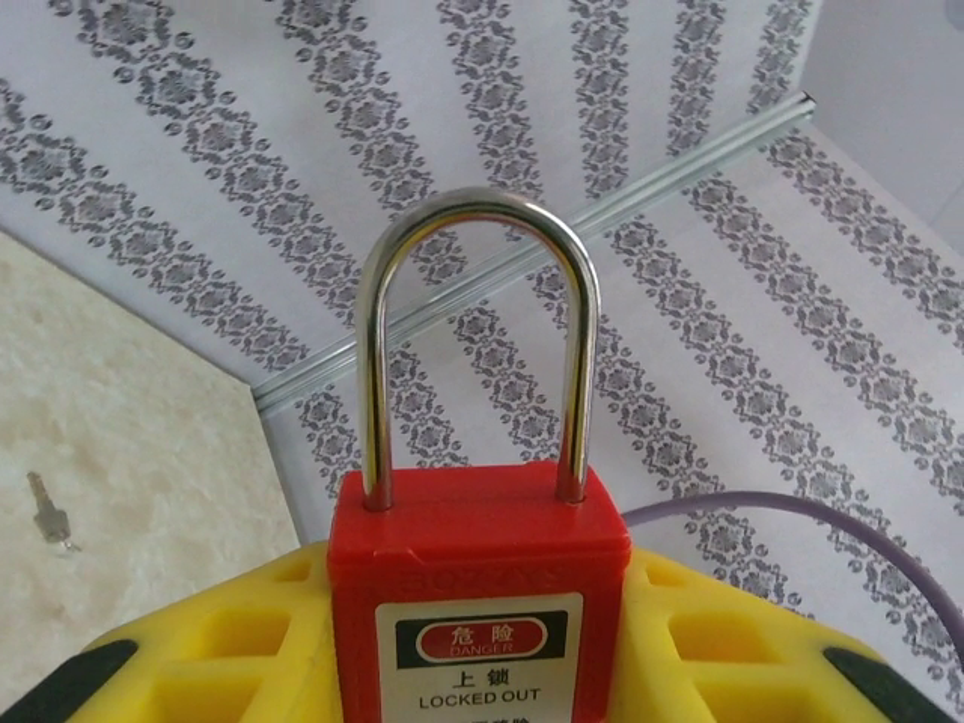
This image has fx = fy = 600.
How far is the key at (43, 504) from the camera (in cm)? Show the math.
Actual size: about 5.9 cm
Edges: (27, 476), (68, 550)
Apparent size = sqrt((68 - 27)^2 + (550 - 476)^2) = 85 px
Depth = focal length * actual size / apparent size = 600 * 5.9 / 85 = 41.6 cm
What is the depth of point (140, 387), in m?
0.60
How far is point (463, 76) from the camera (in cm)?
61.5
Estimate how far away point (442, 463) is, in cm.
82.3
